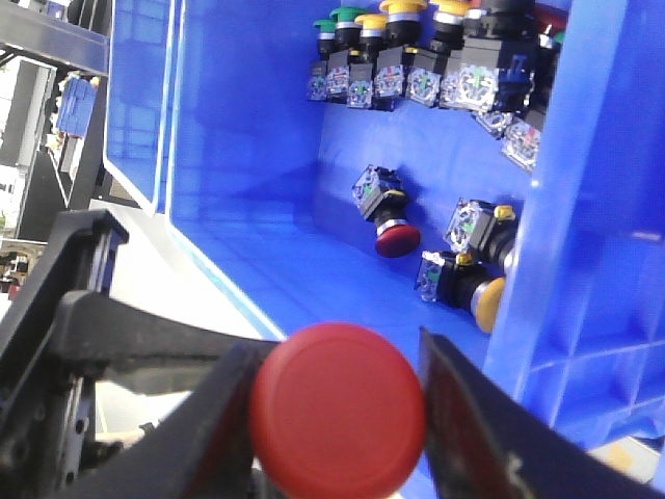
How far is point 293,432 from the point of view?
9.3 centimetres

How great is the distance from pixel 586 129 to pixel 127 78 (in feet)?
2.854

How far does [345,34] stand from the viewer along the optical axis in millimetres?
473

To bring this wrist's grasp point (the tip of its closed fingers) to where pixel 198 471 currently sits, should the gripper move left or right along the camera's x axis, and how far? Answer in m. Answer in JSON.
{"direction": "left", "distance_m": 0.020}

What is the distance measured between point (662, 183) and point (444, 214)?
0.826 feet

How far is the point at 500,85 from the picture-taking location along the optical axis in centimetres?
29.4

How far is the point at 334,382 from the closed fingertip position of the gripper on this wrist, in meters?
0.017

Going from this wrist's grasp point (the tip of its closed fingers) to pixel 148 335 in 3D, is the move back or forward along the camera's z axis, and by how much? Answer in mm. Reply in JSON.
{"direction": "forward", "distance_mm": 41}

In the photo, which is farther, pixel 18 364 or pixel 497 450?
pixel 18 364

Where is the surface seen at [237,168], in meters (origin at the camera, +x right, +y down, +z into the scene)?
(-0.095, -0.071, 0.530)

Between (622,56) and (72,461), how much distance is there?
0.654 feet

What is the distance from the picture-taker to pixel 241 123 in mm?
521

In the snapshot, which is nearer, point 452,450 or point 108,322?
point 452,450

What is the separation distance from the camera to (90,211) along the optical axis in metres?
0.194

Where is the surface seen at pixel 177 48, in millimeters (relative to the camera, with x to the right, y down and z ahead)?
(-148, -184, 502)

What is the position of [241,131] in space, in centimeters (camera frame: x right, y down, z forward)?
(-9.0, -10.8, 52.3)

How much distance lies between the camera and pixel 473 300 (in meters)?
0.337

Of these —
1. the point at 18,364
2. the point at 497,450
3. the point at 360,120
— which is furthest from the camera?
the point at 360,120

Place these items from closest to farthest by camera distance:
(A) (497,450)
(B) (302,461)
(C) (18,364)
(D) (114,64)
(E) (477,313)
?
(A) (497,450) → (B) (302,461) → (C) (18,364) → (E) (477,313) → (D) (114,64)

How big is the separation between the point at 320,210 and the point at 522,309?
16.28 inches

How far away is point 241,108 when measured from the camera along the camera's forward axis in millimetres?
517

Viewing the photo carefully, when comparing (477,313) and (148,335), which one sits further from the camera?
(477,313)

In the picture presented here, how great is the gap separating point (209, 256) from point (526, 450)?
37.2cm

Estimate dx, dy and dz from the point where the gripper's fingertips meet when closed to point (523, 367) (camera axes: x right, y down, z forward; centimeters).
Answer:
(5.4, 0.6, 3.6)

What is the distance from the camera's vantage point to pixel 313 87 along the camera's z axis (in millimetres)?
526

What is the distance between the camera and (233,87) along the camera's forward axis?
0.508 meters

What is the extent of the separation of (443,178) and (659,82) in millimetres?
265
